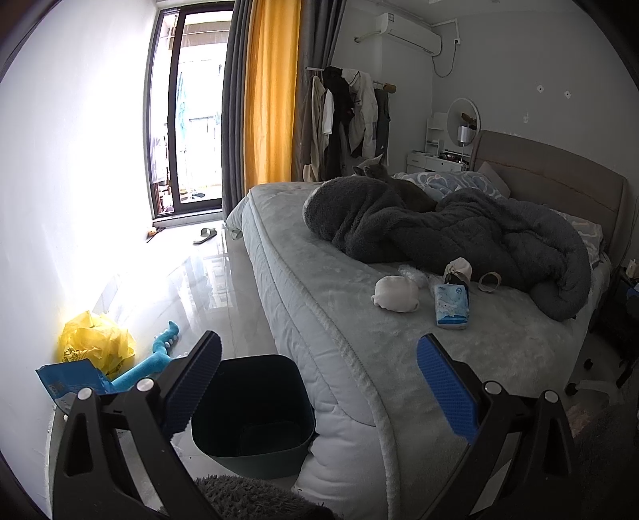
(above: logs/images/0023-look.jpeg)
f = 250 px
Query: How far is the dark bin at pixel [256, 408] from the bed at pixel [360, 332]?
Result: 0.418 metres
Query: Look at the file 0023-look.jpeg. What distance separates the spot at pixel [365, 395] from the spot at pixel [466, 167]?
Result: 2.328 metres
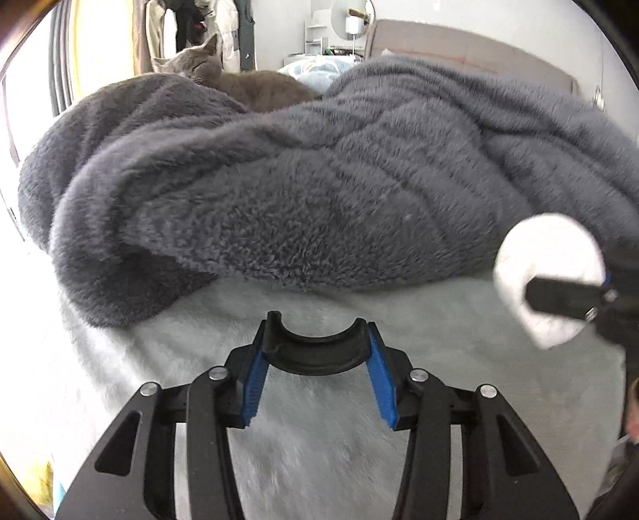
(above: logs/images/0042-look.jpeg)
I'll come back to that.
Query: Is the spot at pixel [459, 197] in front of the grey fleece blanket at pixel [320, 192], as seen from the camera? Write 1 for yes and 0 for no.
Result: 0
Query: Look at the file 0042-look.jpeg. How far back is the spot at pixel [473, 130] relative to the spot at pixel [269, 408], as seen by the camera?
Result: 0.099 metres
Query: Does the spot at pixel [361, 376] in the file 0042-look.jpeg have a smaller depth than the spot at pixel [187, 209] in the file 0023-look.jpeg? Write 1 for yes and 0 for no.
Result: 1
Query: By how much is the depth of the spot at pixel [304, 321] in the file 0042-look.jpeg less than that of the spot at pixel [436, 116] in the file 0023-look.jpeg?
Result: 2.059 metres
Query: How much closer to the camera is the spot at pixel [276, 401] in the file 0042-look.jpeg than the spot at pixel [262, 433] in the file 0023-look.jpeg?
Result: 0.428 metres
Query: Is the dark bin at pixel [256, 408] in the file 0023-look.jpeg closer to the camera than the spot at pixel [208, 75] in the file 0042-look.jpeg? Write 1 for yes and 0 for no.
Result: 0
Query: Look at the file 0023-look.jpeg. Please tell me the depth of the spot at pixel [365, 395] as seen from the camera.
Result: 0.253 metres
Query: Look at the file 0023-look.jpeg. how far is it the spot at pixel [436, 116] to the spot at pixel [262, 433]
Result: 3.133 metres
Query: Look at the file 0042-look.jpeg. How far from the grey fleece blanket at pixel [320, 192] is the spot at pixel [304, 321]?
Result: 0.081 metres
